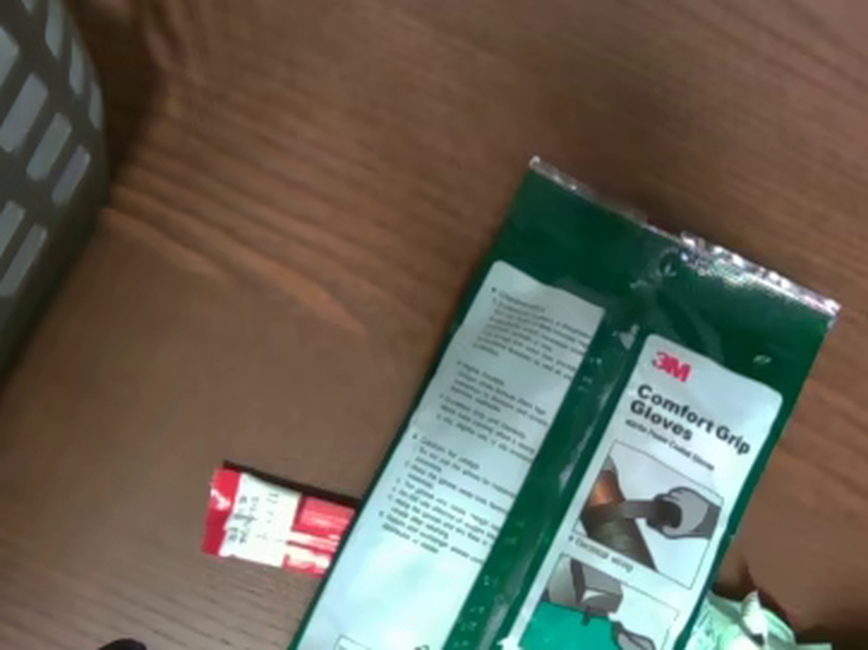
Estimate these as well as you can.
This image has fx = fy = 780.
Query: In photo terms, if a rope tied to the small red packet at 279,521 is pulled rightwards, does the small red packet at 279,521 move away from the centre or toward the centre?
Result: Toward the centre.
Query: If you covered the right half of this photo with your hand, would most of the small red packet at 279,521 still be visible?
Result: Yes.
